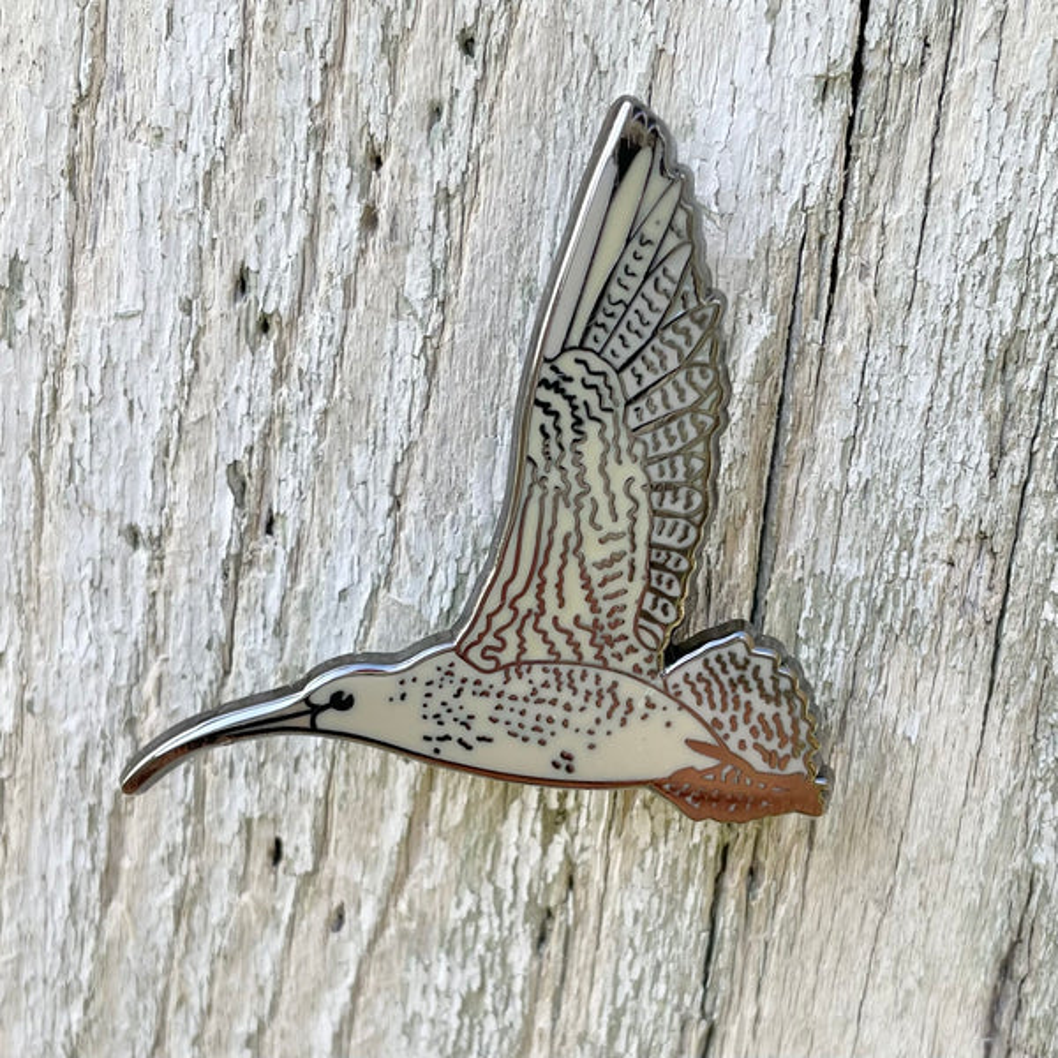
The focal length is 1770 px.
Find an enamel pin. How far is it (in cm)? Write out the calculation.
Position in the image: (588, 554)
Edges: (529, 782), (662, 126)
Span in the image = √((662 - 529)² + (782 - 126)²) = 669 px
Physical span ≈ 3.0 cm
Distance from the camera = focal length × physical span / span in the image = 1770 × 3.0 / 669 = 7.9 cm
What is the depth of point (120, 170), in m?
0.084
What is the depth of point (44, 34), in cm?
8.4
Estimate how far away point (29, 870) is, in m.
0.090
